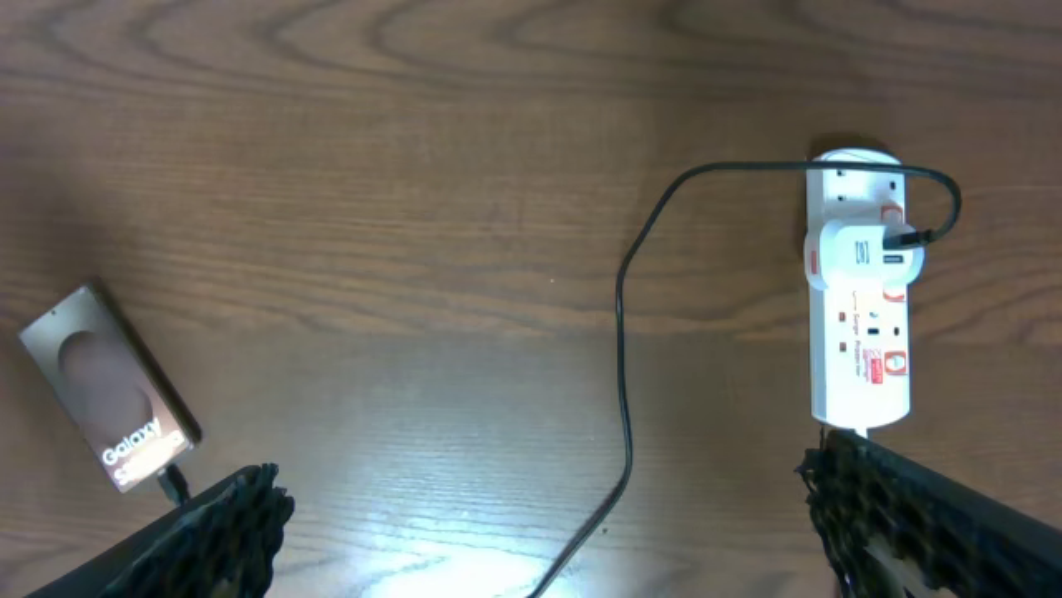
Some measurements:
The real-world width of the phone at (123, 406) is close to 7.9 cm.
